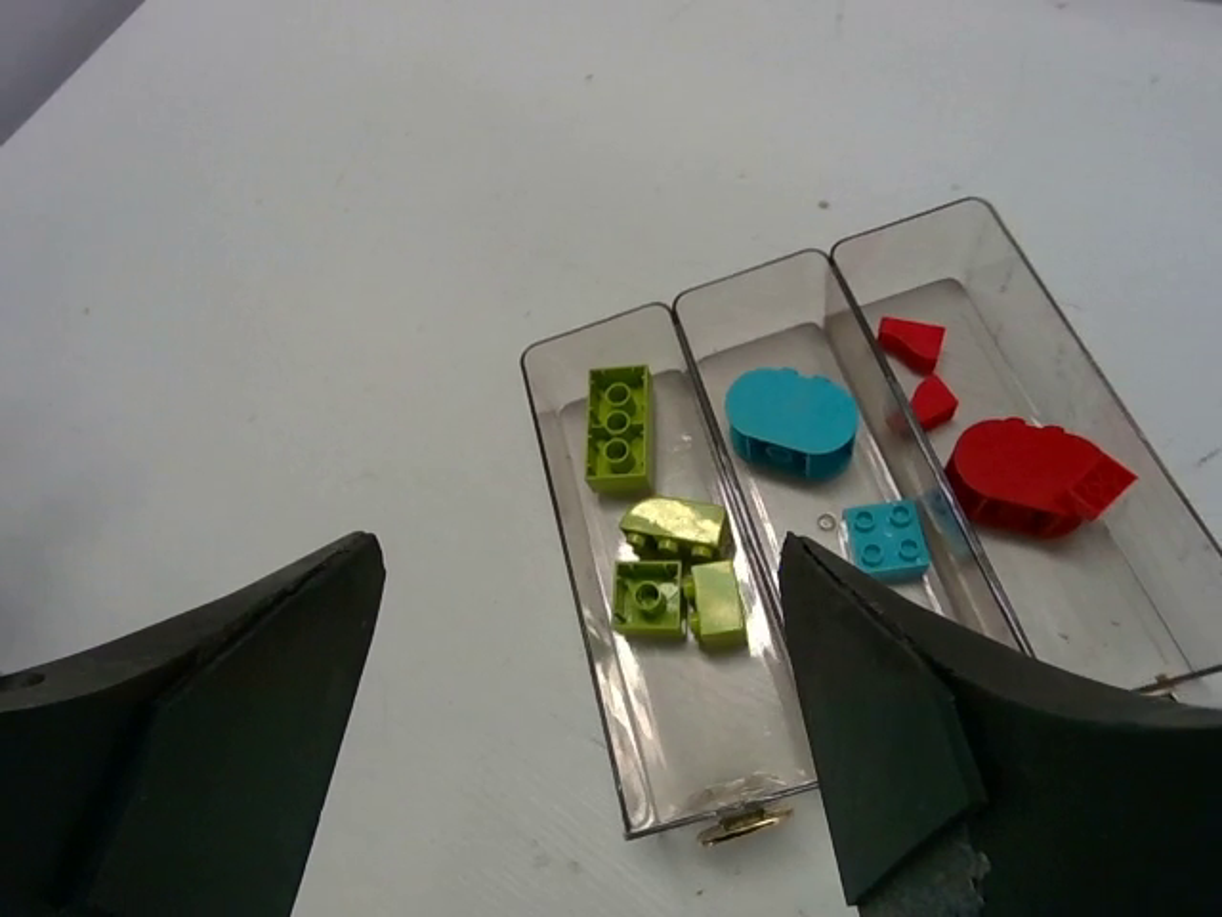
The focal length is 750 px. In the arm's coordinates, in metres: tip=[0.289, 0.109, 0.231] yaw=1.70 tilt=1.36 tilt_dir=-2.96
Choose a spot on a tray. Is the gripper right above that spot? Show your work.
Tray: at (711, 747)
Where the gripper would land: (702, 716)
Gap right in the picture ≈ 0.003 m
Gap up in the picture ≈ -0.014 m
Picture right, in the arm's axes = (cos(yaw), sin(yaw)) = (cos(1.70), sin(1.70)) = (-0.129, 0.992)
Picture up, in the arm's axes = (-sin(yaw), cos(yaw)) = (-0.992, -0.129)
Move = gap right × picture right + gap up × picture up = 0.003 × (-0.129, 0.992) + (-0.014) × (-0.992, -0.129) = (0.014, 0.005) m
Goal = tip + move = (0.289, 0.109) + (0.014, 0.005) = (0.303, 0.114) m
Length of the move = √(0.014² + 0.005²) = 0.015 m
Lined up (within 0.02 m)? 0.015 < 0.02, so yes
